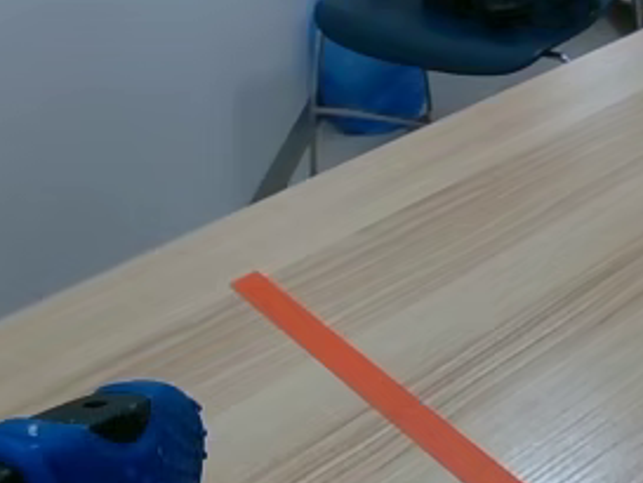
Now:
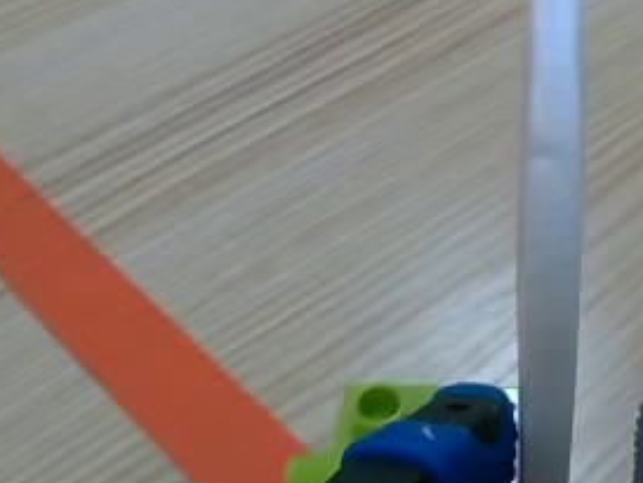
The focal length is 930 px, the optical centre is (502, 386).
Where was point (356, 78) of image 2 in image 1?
[556, 339]
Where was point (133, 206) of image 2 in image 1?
[461, 404]
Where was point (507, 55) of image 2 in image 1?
[630, 326]
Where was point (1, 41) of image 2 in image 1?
[375, 317]
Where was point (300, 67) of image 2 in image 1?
[527, 332]
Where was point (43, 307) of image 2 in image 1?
[433, 452]
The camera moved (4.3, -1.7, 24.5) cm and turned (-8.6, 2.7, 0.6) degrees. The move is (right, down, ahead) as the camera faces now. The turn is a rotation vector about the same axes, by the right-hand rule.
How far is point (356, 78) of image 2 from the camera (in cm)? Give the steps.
Same point in image 1: (556, 339)
Lens distortion: small
Corrected for the turn = (556, 339) rotated by (8.6, -2.7, -0.6) degrees = (511, 197)
Parallax in x = 511 − 356 = 155 px
Pixels from centre = 511 − 502 = 9 px
Depth = (focal length × move right − pixels from centre × move ahead) ÷ parallax = (930 × 4.3 − 9 × 24.5) ÷ 155 = (3999 − 220.5) ÷ 155 = 3778.5 ÷ 155 = 24.4 cm
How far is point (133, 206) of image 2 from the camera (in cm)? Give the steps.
Same point in image 1: (461, 404)
Lens distortion: small
Corrected for the turn = (461, 404) rotated by (8.6, -2.7, -0.6) degrees = (416, 264)
Parallax in x = 416 − 133 = 283 px
Pixels from centre = 416 − 502 = -86 px
Depth = (focal length × move right − pixels from centre × move ahead) ÷ parallax = (930 × 4.3 − (-86) × 24.5) ÷ 283 = (3999 − (-2107)) ÷ 283 = 6106 ÷ 283 = 21.6 cm
